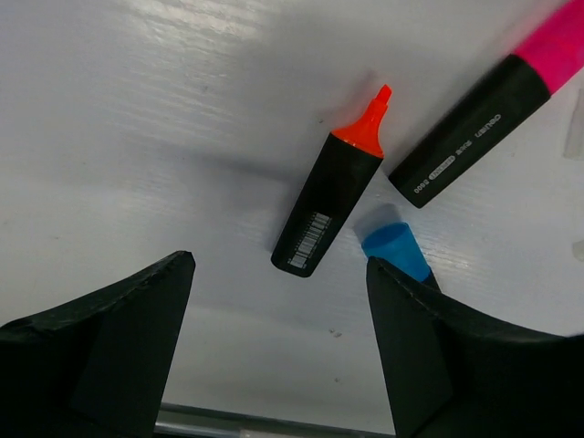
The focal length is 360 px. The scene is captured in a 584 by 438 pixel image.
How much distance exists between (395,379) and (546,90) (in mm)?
135

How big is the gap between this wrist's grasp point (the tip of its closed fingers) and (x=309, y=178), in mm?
44

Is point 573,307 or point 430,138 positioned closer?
point 430,138

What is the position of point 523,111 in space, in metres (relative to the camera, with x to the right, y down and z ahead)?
(0.100, -0.048, 0.154)

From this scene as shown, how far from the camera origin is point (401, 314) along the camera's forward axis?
0.101 metres

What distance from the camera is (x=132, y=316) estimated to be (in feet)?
0.314

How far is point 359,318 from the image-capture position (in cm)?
21.5

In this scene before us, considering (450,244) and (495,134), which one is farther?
(450,244)

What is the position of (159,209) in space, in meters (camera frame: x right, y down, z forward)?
(-0.067, -0.006, 0.180)

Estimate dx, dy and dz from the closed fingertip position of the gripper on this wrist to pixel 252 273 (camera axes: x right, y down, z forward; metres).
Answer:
(-0.016, 0.011, 0.049)

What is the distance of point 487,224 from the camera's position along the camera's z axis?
7.57 inches

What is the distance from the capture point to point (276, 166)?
17.3 centimetres

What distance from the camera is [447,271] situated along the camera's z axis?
0.204 metres

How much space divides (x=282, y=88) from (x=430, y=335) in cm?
12.1

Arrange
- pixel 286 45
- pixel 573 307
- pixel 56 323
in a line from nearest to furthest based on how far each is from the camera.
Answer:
pixel 56 323, pixel 286 45, pixel 573 307

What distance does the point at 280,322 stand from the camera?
0.213m

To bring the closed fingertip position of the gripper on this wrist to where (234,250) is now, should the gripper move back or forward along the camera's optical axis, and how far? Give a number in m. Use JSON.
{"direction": "forward", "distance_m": 0.042}

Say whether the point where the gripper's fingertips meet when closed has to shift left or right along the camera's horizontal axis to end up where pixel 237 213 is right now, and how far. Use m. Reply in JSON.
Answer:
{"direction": "left", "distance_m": 0.022}

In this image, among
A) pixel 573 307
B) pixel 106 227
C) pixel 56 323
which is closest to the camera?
pixel 56 323

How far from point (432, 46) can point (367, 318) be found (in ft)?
0.487

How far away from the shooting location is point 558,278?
0.689ft

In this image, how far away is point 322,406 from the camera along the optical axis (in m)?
0.246

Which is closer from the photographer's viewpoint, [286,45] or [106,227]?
[286,45]

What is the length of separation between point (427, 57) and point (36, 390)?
0.569 ft

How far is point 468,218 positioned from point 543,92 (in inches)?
2.66

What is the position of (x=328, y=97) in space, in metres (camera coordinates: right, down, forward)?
(0.017, -0.056, 0.161)
